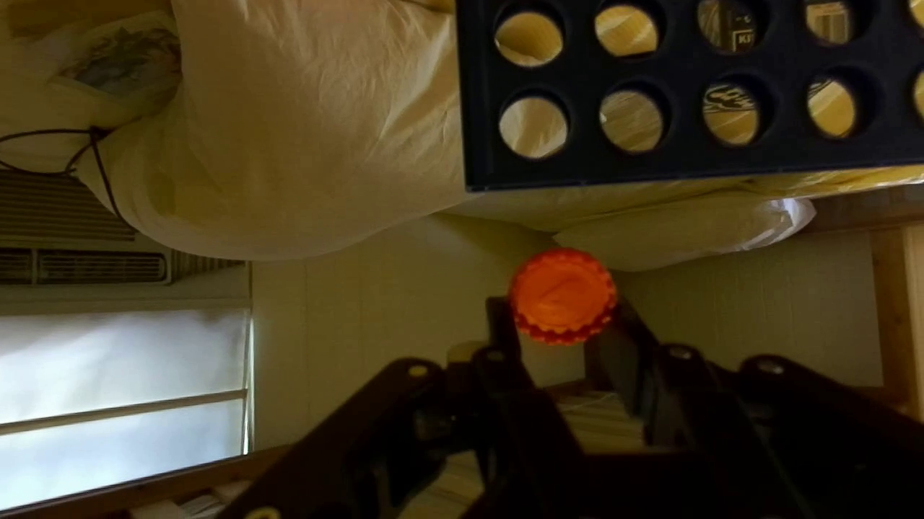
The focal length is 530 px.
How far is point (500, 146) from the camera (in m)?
0.183
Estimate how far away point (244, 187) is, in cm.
47.4
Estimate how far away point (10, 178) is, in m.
1.000
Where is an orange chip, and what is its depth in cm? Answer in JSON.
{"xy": [564, 292], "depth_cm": 16.1}
